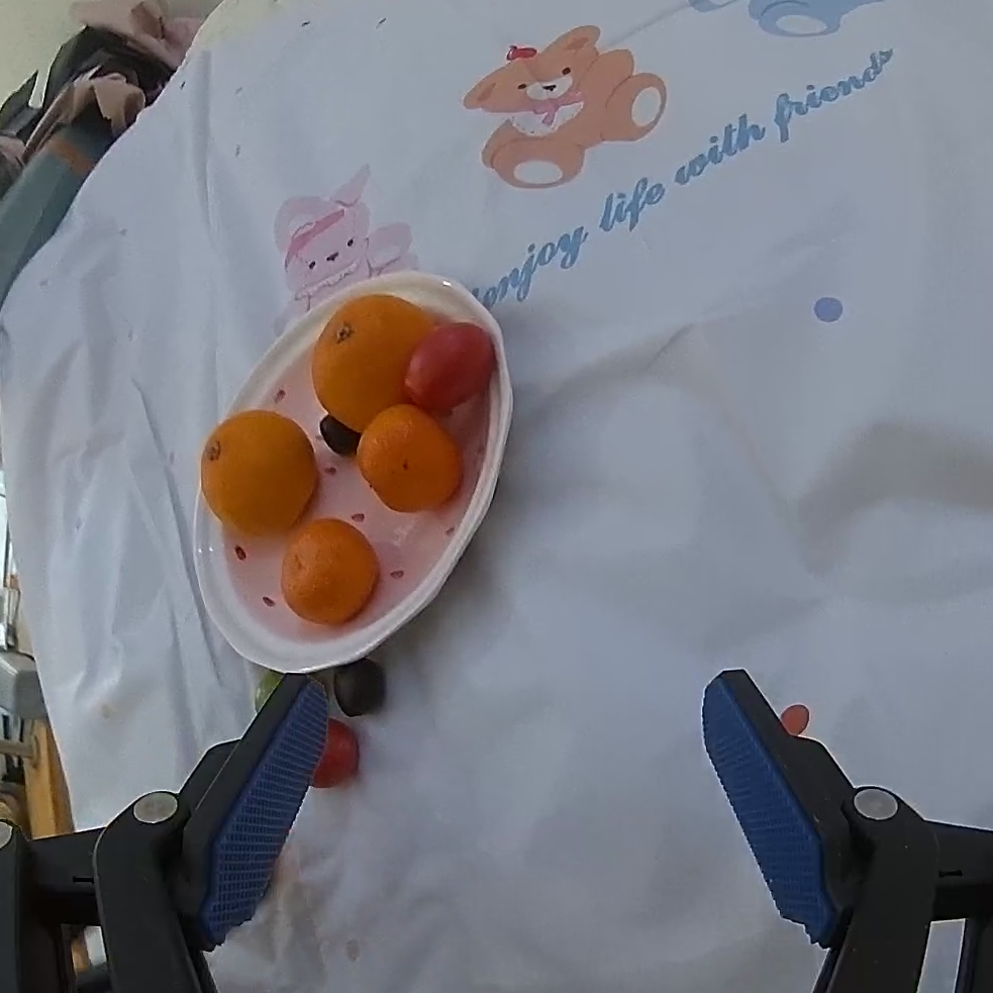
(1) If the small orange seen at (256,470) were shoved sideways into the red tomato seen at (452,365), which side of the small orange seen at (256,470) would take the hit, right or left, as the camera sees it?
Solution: Right
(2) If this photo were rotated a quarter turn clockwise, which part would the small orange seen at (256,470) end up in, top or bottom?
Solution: Top
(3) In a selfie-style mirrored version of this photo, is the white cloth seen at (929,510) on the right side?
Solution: No
